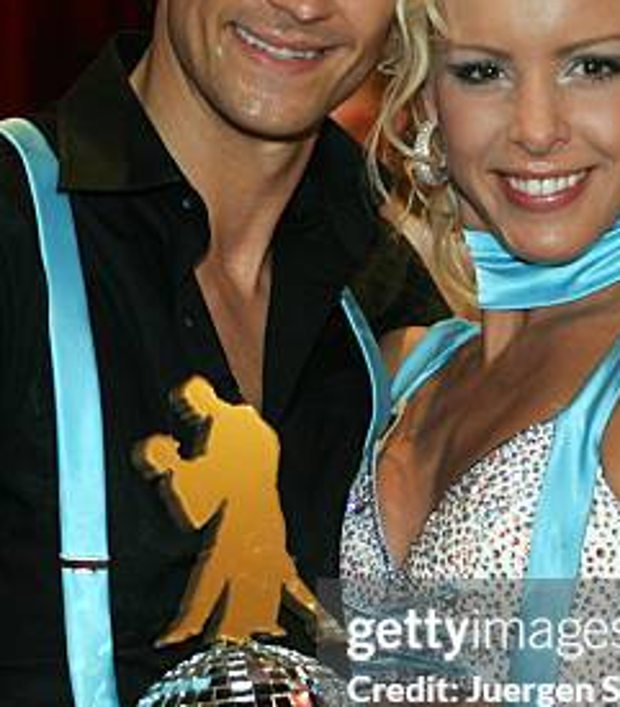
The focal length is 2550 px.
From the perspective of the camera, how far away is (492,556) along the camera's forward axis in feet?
6.52

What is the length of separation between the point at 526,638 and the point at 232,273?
1.47ft

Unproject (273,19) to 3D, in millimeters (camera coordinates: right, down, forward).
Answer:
(-30, -277, 2122)

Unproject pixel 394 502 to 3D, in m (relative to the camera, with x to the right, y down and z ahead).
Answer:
(0.07, 0.13, 2.15)

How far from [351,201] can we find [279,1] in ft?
0.81

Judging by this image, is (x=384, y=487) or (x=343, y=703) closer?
(x=343, y=703)

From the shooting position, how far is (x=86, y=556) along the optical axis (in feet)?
6.39

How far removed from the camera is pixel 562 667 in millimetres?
1944

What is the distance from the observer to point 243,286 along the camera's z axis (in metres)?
2.21

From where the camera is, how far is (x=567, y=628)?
1.94m

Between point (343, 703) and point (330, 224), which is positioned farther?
point (330, 224)

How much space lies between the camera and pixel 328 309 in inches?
87.1

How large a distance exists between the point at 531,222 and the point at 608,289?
0.09 metres

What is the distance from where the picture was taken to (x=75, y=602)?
1.94 meters

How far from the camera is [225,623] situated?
202cm

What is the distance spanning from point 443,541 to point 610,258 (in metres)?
0.28

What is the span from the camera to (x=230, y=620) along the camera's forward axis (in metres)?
2.02

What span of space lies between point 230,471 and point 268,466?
0.16 feet

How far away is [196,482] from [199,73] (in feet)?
1.20

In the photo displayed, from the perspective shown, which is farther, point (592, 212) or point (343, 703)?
point (592, 212)

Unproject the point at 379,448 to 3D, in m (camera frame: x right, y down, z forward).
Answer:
(0.06, 0.08, 2.20)
